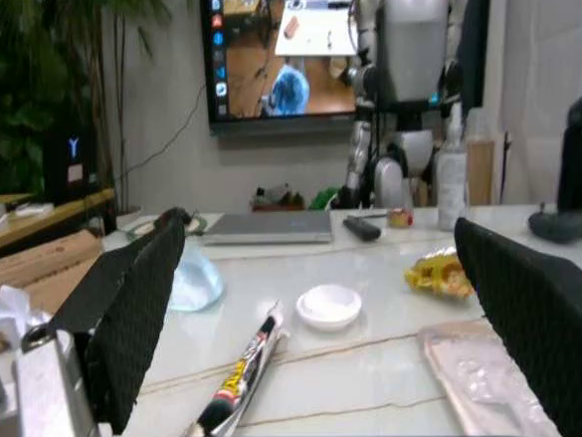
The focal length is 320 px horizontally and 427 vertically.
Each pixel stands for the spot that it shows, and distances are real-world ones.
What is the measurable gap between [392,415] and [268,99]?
2342mm

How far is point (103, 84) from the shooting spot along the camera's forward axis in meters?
2.499

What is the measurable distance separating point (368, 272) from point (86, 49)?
2.655 meters

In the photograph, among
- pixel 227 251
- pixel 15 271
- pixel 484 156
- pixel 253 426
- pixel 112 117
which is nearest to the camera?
pixel 253 426

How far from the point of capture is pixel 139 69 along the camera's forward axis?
2.594 metres

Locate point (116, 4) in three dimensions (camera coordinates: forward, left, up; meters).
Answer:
(2.208, 1.208, 1.114)

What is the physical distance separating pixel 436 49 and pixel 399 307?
2.612 ft

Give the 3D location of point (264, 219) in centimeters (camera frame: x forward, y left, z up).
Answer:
(88.1, 7.2, -0.2)

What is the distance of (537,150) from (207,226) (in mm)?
1888

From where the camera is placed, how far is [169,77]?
259.4cm

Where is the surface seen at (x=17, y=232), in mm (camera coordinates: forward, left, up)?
(1108, 963, -37)

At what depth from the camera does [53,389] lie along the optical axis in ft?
0.203

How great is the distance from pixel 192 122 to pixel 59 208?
55.13 inches

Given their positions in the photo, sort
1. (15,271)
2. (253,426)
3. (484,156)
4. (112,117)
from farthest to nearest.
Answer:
(112,117)
(484,156)
(15,271)
(253,426)

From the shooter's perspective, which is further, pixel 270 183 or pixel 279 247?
pixel 270 183

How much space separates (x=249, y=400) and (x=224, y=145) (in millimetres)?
2465

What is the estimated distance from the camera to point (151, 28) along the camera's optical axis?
8.287 feet

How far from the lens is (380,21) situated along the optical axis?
3.370 feet

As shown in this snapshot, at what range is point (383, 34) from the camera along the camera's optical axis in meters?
1.027

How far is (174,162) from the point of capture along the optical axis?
2721 millimetres

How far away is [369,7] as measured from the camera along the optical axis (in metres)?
1.017

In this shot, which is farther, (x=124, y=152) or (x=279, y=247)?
(x=124, y=152)
